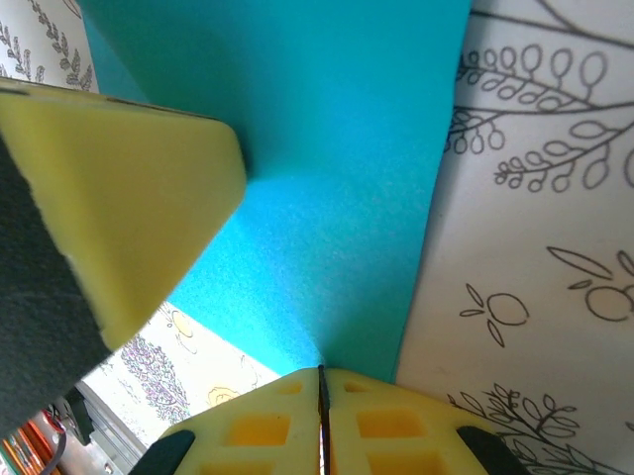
the teal paper at (333, 89) offset left or right of the fingertips (cm): right by 0.1
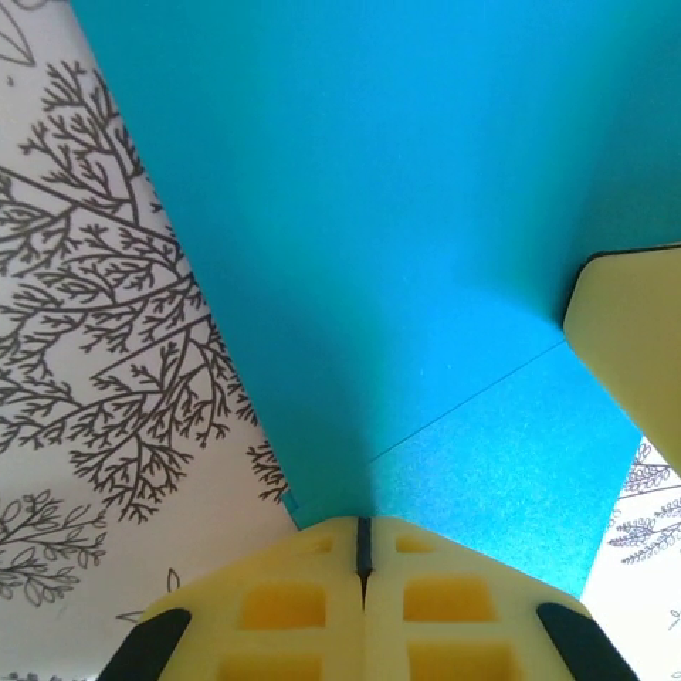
the teal paper at (393, 178) offset left or right of the fingertips (cm): right by 0.4
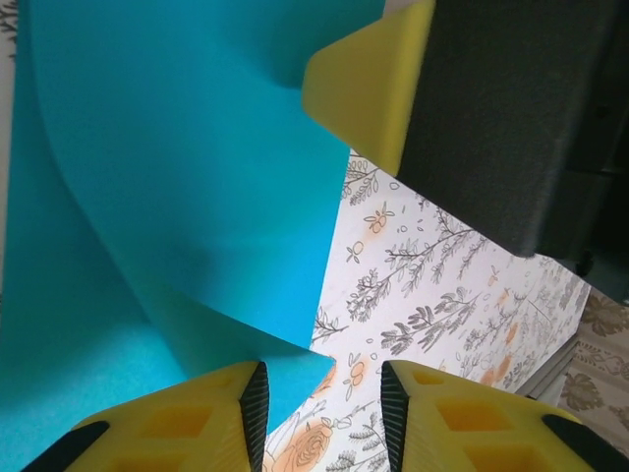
the teal paper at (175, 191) offset left or right of the fingertips (cm): left by 3.9
